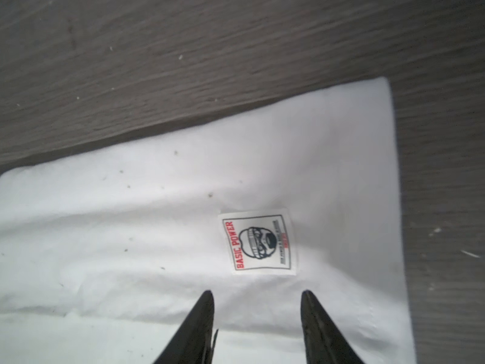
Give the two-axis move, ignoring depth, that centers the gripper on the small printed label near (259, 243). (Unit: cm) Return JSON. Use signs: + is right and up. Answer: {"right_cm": 0.0, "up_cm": 0.1}
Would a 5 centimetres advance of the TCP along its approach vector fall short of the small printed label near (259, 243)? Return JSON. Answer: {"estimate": false}
